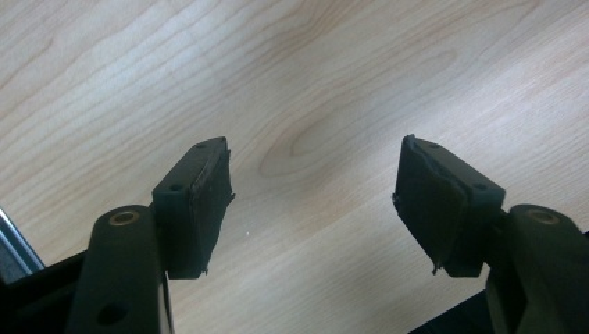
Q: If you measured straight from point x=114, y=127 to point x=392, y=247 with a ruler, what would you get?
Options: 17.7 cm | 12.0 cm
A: 17.7 cm
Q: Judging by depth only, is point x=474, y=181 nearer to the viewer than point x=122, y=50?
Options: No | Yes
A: Yes
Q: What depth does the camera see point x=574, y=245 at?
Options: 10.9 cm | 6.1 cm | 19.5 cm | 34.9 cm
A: 6.1 cm
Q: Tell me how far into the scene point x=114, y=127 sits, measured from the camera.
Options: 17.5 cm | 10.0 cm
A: 17.5 cm
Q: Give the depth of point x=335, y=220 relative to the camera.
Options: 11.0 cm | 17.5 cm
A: 17.5 cm
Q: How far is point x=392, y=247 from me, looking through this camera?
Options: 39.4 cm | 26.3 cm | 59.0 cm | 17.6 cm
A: 17.6 cm
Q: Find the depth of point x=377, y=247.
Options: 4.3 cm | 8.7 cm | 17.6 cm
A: 17.6 cm
